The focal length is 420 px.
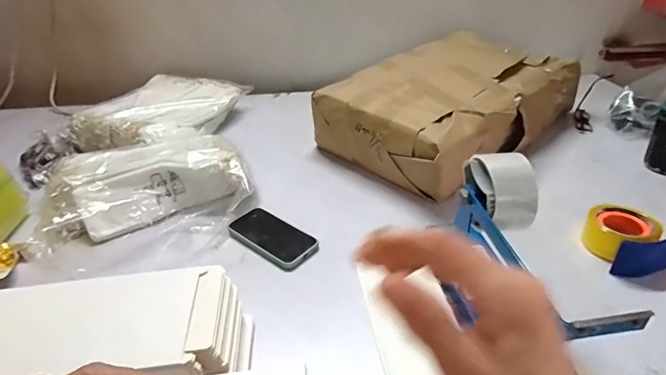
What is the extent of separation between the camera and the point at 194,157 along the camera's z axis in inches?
29.55

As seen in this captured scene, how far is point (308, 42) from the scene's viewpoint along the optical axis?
1343 millimetres

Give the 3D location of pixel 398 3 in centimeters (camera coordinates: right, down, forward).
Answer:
(22.7, -63.9, 145.0)

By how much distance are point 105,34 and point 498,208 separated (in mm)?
1386

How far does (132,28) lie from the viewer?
143.7 centimetres

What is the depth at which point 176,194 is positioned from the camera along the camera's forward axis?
0.779 meters

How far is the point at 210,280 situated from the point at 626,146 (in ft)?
3.053

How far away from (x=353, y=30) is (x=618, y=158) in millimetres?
888

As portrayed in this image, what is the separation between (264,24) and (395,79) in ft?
1.783

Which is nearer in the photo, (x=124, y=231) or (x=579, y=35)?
(x=124, y=231)

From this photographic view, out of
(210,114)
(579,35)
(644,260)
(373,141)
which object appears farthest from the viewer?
(579,35)

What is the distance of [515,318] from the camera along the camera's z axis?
0.170 meters

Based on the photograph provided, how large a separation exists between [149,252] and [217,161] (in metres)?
0.191

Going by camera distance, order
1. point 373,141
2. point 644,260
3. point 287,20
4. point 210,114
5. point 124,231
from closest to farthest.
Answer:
point 644,260 → point 124,231 → point 373,141 → point 210,114 → point 287,20

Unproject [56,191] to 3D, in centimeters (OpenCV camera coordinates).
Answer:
(-47.0, 0.7, 71.0)

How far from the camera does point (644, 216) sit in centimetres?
64.1

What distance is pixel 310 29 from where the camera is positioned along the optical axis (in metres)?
1.328

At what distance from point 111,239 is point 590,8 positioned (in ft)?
5.093

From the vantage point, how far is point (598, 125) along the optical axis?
40.34 inches

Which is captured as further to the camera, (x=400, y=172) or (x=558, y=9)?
(x=558, y=9)

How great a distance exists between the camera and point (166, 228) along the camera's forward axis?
726 millimetres

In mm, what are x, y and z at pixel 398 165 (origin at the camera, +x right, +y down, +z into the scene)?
(122, -41, 771)

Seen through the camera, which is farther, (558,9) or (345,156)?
(558,9)
